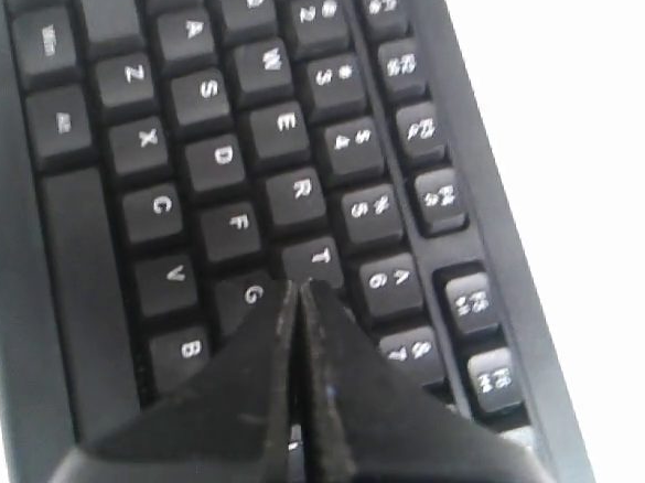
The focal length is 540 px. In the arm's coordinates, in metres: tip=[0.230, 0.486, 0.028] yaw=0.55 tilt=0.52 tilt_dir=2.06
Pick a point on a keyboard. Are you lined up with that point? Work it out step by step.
Keyboard: pixel (216, 163)
Going straight down, the gripper lands at: (293, 340)
Offset right in the image ≈ -0.022 m
Offset up in the image ≈ 0.045 m
Image right, in the arm's axes = (cos(yaw), sin(yaw)) = (cos(0.55), sin(0.55)) = (0.853, 0.523)
Image up, in the arm's axes = (-sin(yaw), cos(yaw)) = (-0.523, 0.853)
Move = offset right * image right + offset up * image up = -0.022 * (0.853, 0.523) + 0.045 * (-0.523, 0.853) = (-0.042, 0.027) m
Target = tip + move = (0.230, 0.486) + (-0.042, 0.027) = (0.188, 0.513) m
Distance to move = sqrt((-0.042)^2 + 0.027^2) = 0.050 m
Lined up (within 0.02 m)? 0.050 >= 0.02, so no
